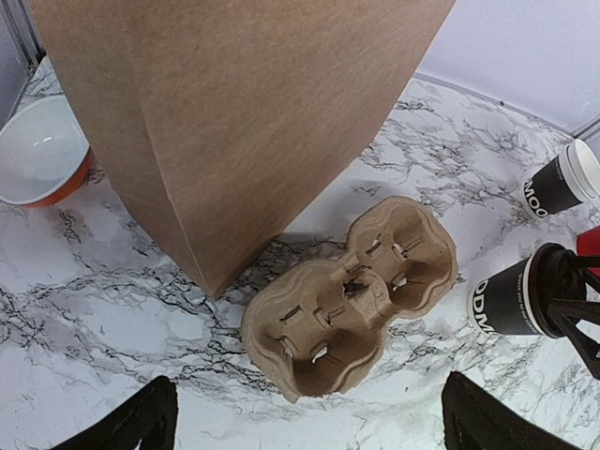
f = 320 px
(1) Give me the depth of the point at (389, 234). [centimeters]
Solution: 32.3 cm
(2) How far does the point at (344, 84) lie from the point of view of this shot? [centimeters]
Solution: 14.8 cm
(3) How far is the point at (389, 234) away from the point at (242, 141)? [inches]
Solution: 9.6 in
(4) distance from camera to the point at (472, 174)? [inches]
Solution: 15.7 in
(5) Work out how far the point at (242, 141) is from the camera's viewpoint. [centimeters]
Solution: 10.9 cm
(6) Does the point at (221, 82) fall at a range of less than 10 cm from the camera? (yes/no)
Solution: yes
